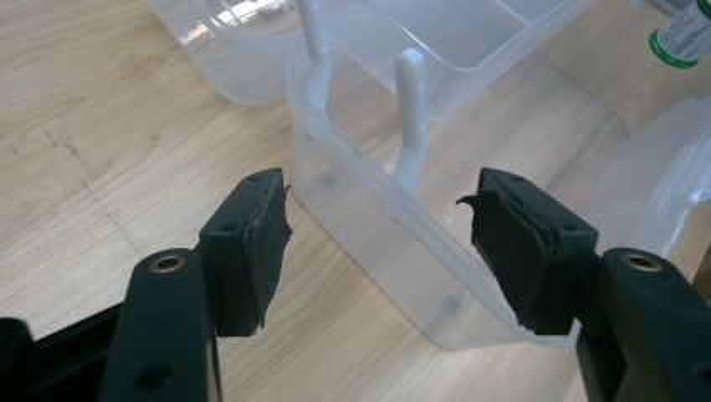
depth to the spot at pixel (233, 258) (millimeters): 76
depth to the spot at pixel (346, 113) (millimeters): 299
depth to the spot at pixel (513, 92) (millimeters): 347
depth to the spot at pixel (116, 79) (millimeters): 273
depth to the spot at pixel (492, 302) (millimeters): 144
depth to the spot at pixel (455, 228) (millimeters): 269
